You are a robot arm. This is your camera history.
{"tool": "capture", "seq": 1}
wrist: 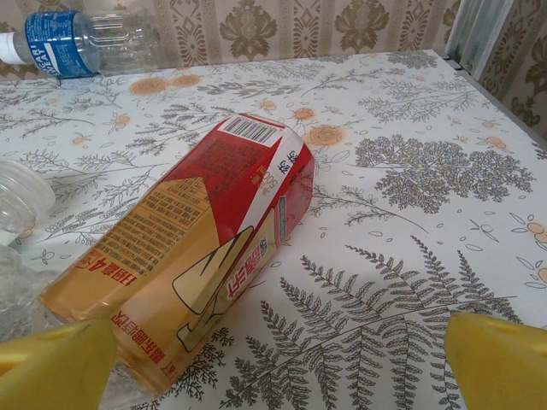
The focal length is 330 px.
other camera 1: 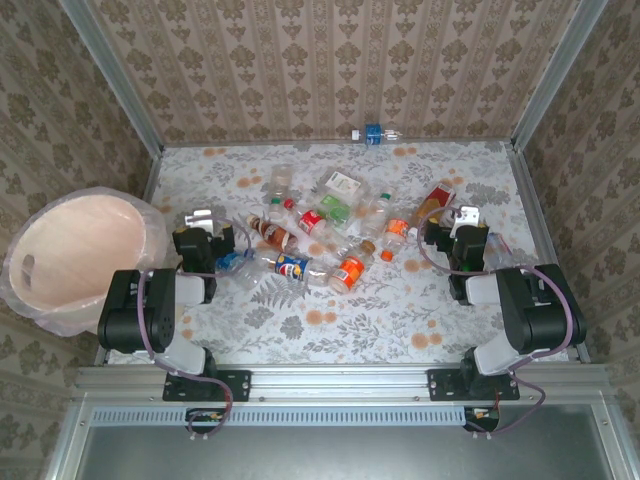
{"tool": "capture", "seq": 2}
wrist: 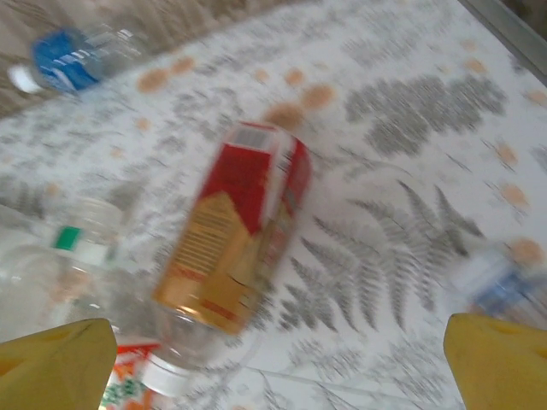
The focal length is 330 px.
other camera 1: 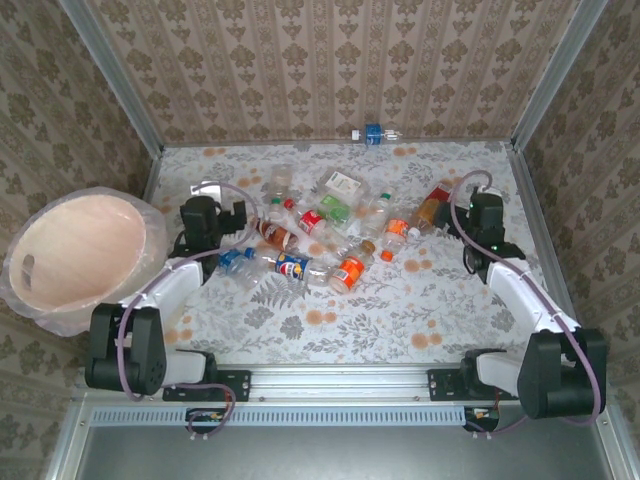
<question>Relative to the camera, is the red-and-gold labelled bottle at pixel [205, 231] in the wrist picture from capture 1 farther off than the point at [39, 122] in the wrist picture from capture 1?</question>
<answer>no</answer>
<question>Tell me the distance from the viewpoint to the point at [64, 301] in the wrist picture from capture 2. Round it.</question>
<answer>Roughly 28 centimetres.</answer>
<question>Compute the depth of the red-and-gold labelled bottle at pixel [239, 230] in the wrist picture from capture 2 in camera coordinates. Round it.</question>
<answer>Roughly 21 centimetres.</answer>
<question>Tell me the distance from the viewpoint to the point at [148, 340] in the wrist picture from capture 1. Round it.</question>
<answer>It's roughly 12 centimetres from the lens.</answer>
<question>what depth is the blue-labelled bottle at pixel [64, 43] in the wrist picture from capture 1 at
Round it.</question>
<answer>Depth: 33 centimetres.</answer>
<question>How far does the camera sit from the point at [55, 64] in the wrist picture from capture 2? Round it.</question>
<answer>37 centimetres or so.</answer>
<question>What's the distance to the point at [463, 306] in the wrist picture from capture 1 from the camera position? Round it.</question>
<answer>18 centimetres.</answer>
